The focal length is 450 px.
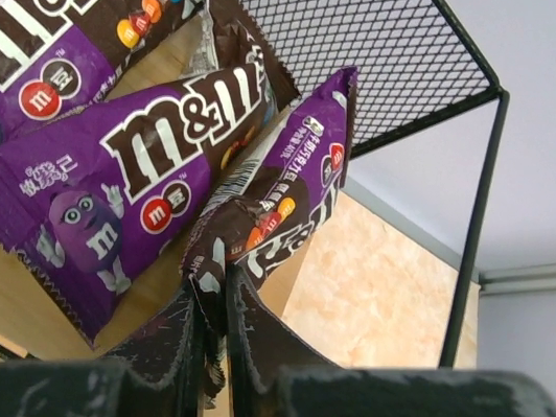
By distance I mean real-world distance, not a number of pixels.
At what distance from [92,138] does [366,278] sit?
415 millimetres

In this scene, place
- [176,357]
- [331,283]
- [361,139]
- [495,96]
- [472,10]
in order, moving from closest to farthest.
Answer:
[176,357] → [495,96] → [361,139] → [472,10] → [331,283]

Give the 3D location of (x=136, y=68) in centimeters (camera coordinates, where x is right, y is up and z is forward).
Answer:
(-4.9, 4.8, 15.2)

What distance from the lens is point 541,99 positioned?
386 millimetres

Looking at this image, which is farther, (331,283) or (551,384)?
(551,384)

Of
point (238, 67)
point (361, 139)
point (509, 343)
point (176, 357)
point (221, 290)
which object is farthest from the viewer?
point (509, 343)

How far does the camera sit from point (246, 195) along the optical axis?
0.467 feet

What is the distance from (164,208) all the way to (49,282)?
0.040m

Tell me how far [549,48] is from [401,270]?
0.273 meters

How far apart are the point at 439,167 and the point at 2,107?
437 mm

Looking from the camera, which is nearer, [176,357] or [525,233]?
[176,357]

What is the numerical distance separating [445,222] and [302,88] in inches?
16.73

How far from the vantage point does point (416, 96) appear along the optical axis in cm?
18.9

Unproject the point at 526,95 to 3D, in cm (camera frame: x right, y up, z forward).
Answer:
(19.9, 9.1, 38.5)

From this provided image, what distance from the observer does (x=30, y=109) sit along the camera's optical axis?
0.404ft

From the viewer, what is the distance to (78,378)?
0.031 m

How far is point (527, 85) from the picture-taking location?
0.375 meters

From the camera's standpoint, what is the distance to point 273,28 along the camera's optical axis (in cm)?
18.5

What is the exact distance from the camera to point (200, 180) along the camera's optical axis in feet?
0.471

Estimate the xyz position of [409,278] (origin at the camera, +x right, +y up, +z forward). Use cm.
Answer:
(15.1, -8.2, 54.3)

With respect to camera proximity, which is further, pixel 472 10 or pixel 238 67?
pixel 472 10

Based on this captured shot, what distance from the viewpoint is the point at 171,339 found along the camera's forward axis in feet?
0.270

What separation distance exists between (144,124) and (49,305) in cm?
6.2
